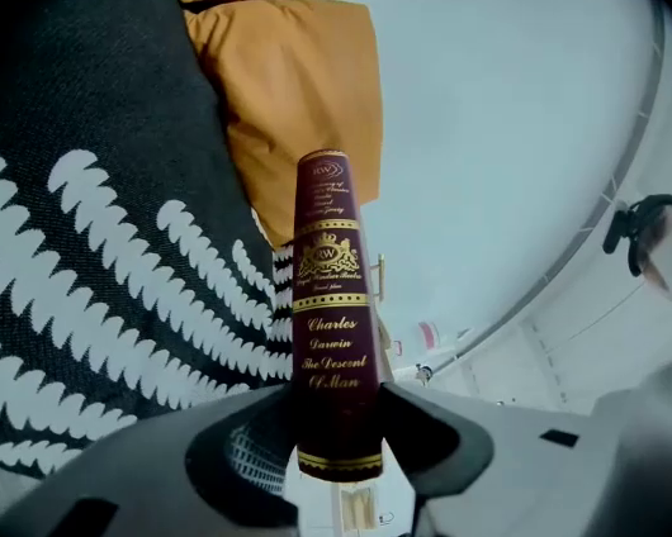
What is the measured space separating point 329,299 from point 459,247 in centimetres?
115.2

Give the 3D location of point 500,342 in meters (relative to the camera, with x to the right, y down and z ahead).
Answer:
(2.687, 1.158, 2.386)

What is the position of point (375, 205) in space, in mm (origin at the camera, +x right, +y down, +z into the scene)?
(160, -256, 754)

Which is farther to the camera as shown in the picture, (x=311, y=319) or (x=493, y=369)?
(x=493, y=369)

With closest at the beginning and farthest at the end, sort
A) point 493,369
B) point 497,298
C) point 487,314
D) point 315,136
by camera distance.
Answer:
point 315,136 → point 497,298 → point 487,314 → point 493,369

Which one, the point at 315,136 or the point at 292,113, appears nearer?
the point at 292,113

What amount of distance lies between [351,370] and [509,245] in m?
1.491

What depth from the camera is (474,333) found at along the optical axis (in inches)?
106.42

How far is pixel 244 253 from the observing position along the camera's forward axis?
0.301 m

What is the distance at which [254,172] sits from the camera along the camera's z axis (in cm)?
34.1

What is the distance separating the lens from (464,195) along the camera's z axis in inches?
29.20

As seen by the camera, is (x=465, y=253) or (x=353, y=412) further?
(x=465, y=253)

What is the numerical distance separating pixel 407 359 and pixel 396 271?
0.639 metres

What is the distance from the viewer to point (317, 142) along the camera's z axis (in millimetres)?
368

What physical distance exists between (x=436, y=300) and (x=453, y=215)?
2.725 feet

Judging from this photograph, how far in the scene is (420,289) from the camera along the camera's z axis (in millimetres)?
1260

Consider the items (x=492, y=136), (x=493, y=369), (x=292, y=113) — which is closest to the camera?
(x=292, y=113)

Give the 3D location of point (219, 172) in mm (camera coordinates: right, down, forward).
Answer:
(-183, -155, 265)

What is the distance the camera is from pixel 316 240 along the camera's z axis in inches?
4.52

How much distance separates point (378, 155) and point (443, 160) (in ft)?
1.137

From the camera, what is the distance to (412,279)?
115.8cm

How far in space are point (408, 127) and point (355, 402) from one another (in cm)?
73.8

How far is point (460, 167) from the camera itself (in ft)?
2.115
